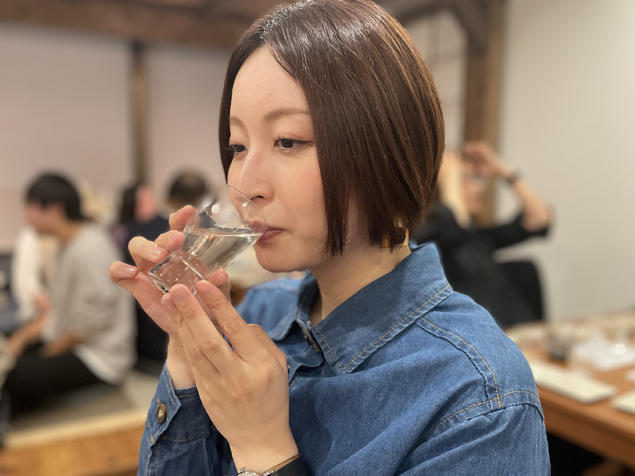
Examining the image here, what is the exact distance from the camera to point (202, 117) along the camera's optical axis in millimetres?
5902

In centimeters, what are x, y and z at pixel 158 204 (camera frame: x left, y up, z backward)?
(176, 37, -575)

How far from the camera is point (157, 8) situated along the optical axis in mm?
5219

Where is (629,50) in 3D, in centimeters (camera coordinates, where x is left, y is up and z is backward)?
(-178, 107, -305)

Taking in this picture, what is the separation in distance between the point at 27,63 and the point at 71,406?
11.8 feet

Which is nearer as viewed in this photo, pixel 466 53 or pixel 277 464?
pixel 277 464

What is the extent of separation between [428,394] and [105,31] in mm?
5341

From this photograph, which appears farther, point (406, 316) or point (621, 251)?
point (621, 251)

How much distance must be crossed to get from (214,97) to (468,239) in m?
4.20

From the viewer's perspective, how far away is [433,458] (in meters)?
0.62

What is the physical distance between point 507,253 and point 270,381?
3.87 meters

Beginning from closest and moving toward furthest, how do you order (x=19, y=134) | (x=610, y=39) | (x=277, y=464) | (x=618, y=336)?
(x=277, y=464) < (x=618, y=336) < (x=610, y=39) < (x=19, y=134)

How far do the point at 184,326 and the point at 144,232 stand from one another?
3.34 metres

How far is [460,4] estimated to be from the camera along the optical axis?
3830 millimetres

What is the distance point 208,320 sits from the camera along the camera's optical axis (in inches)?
23.6

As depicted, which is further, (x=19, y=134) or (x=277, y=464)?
(x=19, y=134)

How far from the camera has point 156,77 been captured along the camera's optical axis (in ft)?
18.5

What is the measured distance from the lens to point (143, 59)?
5489 millimetres

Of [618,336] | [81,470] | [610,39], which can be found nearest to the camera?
[81,470]

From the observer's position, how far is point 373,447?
645 millimetres

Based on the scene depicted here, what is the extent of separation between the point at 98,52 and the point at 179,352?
5443mm

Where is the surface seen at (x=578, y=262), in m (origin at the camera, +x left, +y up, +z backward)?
(-1.76, -0.17, -3.58)

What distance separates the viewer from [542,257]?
3.85 meters
